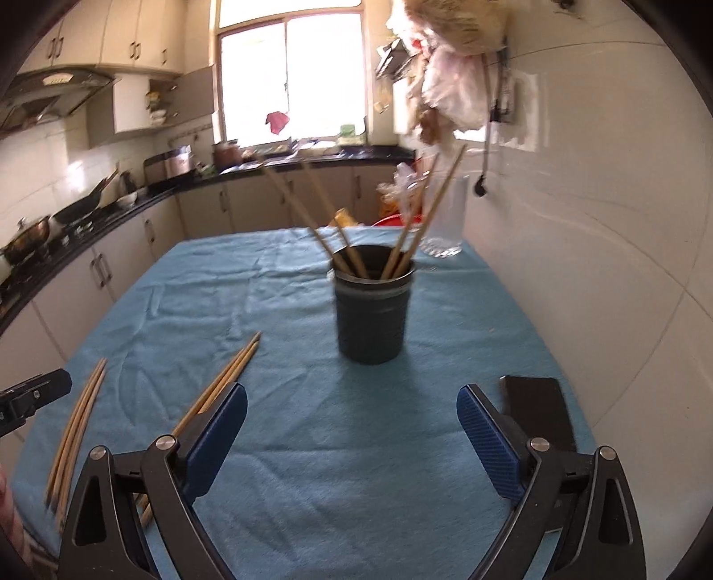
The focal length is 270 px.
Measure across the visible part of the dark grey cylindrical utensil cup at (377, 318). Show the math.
Physical size ~ 12.2 cm
Edge pixels: (371, 245), (381, 363)
Size in the image = sqrt((381 - 371)**2 + (363 - 245)**2) = 118 px
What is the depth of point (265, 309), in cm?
36.0
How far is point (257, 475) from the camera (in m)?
0.180
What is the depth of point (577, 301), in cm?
33.3
